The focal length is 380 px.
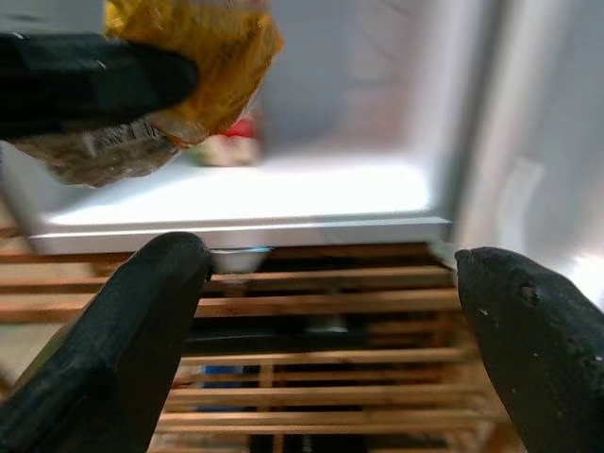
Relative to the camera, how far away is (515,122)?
0.839 feet

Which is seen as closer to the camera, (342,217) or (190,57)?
(190,57)

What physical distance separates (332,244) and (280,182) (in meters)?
0.088

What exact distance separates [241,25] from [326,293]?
0.240 meters

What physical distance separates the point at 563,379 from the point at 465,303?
35mm

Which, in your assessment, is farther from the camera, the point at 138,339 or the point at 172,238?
the point at 172,238

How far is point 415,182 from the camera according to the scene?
38.4 centimetres

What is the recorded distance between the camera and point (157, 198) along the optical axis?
0.382 metres

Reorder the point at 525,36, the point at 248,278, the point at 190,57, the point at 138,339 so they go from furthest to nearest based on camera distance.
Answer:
the point at 248,278, the point at 525,36, the point at 190,57, the point at 138,339

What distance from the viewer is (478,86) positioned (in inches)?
11.69

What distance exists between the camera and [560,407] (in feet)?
0.209

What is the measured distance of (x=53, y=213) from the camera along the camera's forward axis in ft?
1.181

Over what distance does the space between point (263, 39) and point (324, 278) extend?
21.5 cm

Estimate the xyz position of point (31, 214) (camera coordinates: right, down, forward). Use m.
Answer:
(-0.248, -0.008, 0.352)

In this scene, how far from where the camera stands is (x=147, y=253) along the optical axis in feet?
0.258

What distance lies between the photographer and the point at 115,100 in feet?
0.442

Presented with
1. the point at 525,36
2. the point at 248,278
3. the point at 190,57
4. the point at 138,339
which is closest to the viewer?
the point at 138,339

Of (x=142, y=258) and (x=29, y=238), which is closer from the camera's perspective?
(x=142, y=258)

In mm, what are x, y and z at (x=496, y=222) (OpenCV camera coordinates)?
(146, 0, 284)

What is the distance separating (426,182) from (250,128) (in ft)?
0.621

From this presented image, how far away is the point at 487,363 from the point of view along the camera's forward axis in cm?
8.8

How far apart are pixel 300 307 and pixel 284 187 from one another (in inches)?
4.91

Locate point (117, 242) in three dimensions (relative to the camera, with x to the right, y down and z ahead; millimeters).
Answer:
(-174, 18, 363)
